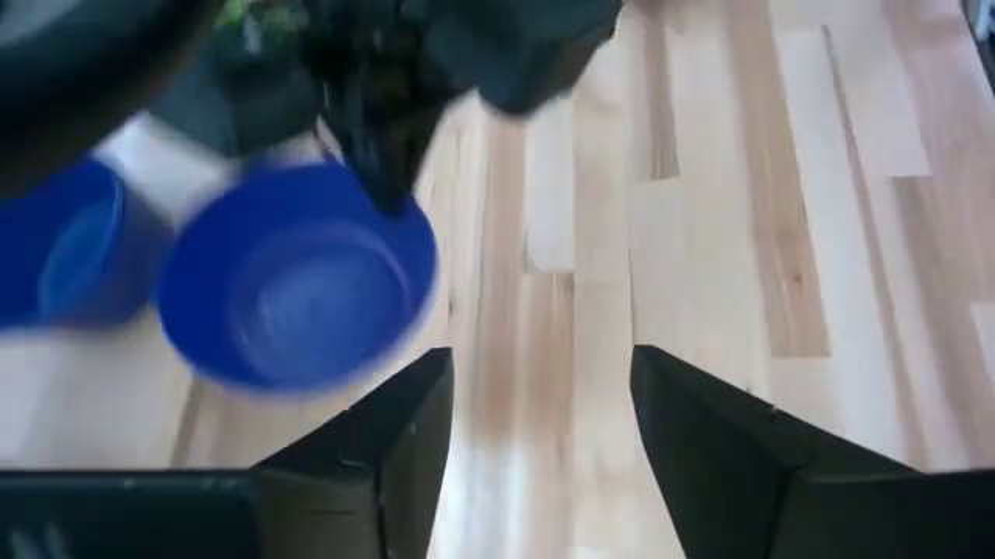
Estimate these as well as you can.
Distance from the fingertips to the blue bowl @ (84, 235): 36.4 cm.
